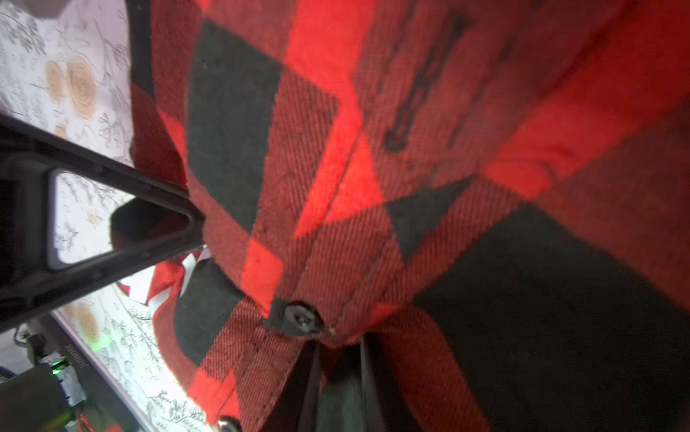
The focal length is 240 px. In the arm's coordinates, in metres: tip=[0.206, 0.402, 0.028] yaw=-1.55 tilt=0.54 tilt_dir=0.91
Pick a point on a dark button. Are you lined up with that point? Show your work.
Dark button: pixel (302, 317)
Spot straight below the gripper: (338, 349)
Gap right in the image: about -0.007 m
Gap up in the image: about 0.018 m
Image right, in the arm's axes = (cos(yaw), sin(yaw)) = (cos(-1.55), sin(-1.55)) = (0.021, -1.000)
Image up, in the arm's axes = (-sin(yaw), cos(yaw)) = (1.000, 0.021)
Move = gap right * image right + gap up * image up = -0.007 * (0.021, -1.000) + 0.018 * (1.000, 0.021) = (0.018, 0.007) m
Target = tip + move = (0.206, 0.402) + (0.018, 0.007) = (0.224, 0.409) m
Distance to move = sqrt(0.018^2 + 0.007^2) = 0.019 m
Lined up (within 0.02 m)? 0.019 < 0.02, so yes
